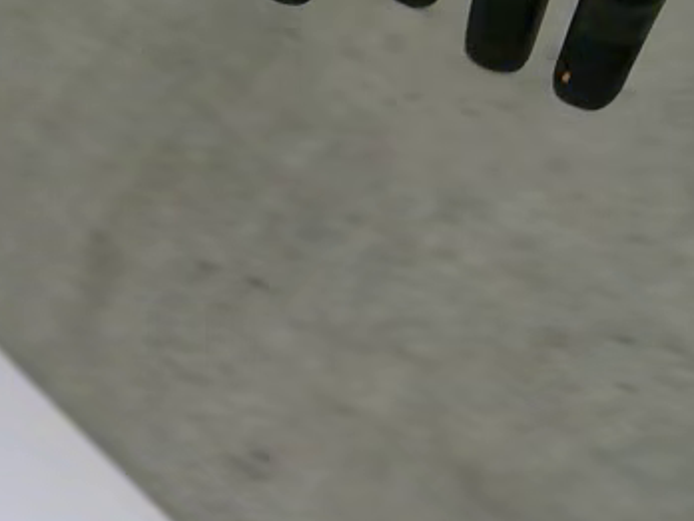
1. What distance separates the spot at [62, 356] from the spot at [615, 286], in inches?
Approx. 15.1 in.
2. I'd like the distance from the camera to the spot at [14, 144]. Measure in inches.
Approx. 23.3 in.
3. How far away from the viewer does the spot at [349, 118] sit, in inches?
Approx. 21.1 in.
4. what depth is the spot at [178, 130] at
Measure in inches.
Approx. 22.2 in.
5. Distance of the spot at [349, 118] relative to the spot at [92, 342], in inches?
Approx. 9.7 in.
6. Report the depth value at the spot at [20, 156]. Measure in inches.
Approx. 23.2 in.
